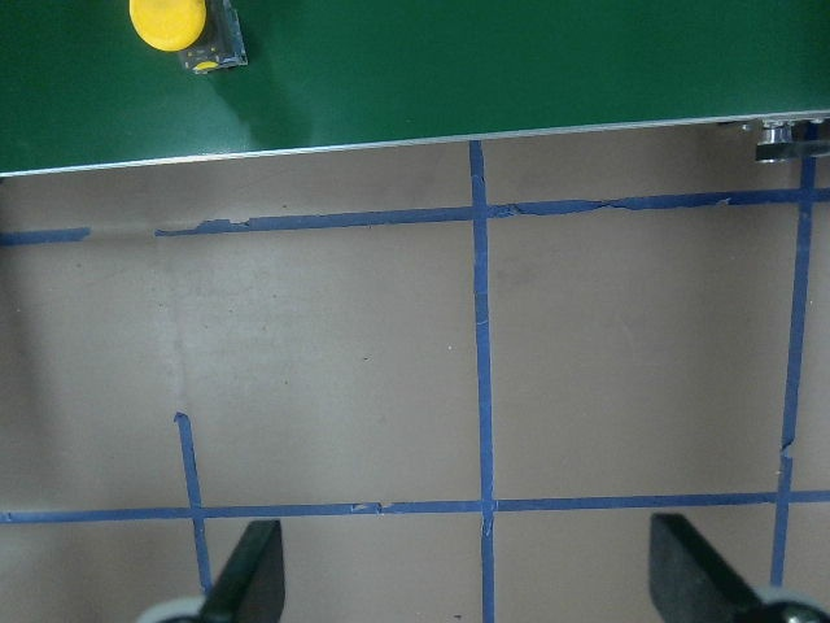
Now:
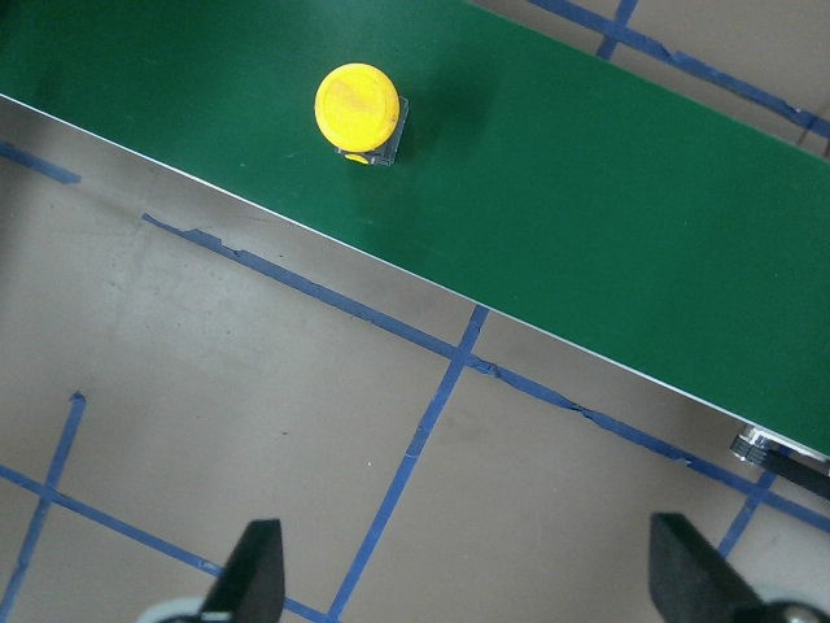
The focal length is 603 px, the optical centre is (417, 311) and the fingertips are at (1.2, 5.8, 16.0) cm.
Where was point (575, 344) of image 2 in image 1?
[570, 130]
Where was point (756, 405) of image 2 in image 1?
[764, 96]
